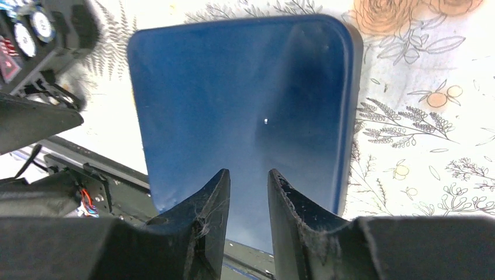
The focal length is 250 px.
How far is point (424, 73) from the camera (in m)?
0.176
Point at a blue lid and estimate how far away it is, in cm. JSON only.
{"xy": [246, 83], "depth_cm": 17.2}
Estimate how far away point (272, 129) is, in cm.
17.5
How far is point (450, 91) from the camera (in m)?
0.172
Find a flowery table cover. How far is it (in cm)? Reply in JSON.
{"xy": [423, 158], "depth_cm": 19.4}
